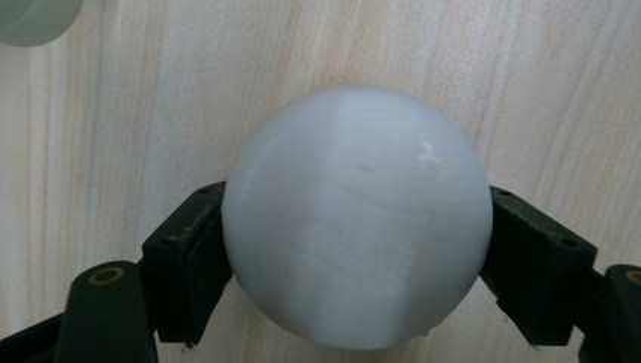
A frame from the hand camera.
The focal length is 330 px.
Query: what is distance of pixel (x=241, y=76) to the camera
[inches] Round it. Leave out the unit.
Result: 4
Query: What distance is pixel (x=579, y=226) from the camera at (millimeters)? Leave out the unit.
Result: 110
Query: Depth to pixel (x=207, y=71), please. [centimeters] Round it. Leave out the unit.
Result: 10
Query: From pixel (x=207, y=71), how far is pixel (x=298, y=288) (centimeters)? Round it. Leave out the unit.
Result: 7
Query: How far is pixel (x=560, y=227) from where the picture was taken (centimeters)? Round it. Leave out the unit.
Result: 7
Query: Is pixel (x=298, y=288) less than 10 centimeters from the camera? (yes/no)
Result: Yes
